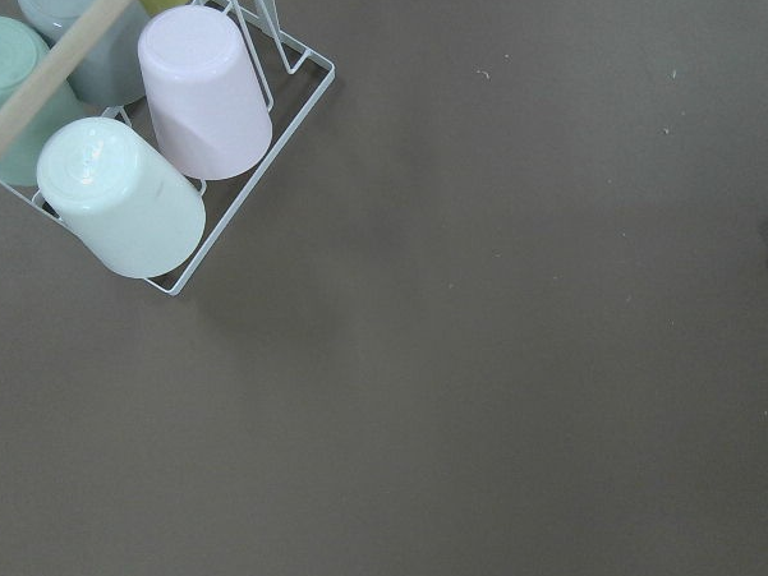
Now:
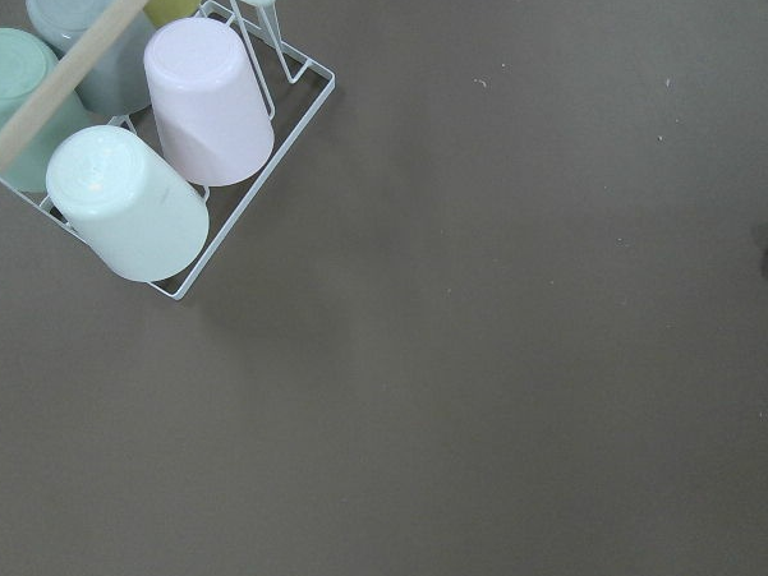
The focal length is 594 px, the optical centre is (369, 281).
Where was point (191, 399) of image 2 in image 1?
[187, 396]
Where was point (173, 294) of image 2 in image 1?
[169, 290]
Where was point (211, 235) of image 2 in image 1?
[208, 230]
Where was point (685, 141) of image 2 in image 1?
[691, 134]
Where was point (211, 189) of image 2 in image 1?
[208, 183]
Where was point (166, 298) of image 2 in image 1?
[162, 294]
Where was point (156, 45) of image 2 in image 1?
[150, 34]
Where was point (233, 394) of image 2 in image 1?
[230, 391]
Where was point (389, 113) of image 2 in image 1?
[389, 104]
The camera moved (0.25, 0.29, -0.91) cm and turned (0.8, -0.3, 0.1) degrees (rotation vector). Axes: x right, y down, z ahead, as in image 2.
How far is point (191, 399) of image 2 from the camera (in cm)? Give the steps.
Same point in image 1: (187, 396)
Lens distortion: small
With the camera's turn undone = (187, 396) rotated by (-0.8, 0.3, -0.1) degrees = (190, 405)
Parallax in y = 405 − 399 = 6 px, too small to triangulate
Estimated depth ≈ 45.4 cm
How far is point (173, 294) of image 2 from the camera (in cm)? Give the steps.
Same point in image 1: (169, 290)
Lens distortion: small
With the camera's turn undone = (169, 290) rotated by (-0.8, 0.3, -0.1) degrees = (172, 299)
Parallax in y = 299 − 294 = 5 px, too small to triangulate
Estimated depth ≈ 47.0 cm
